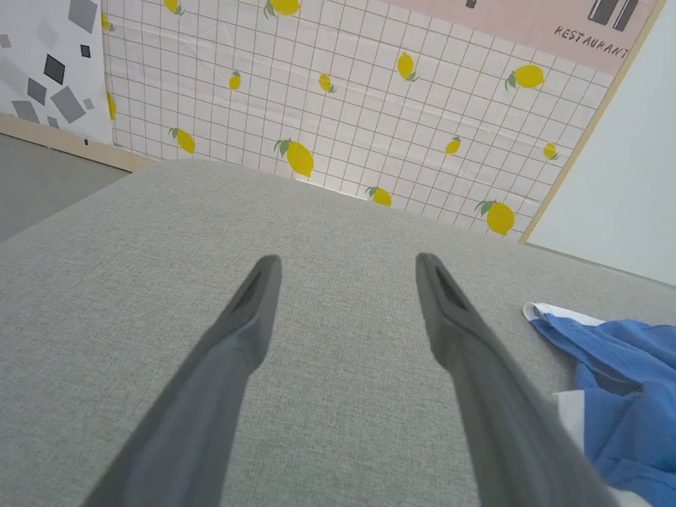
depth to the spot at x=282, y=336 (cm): 23.6
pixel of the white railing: not in the image
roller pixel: no roller visible
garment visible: yes
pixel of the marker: marker not visible
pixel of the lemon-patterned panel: x=342, y=105
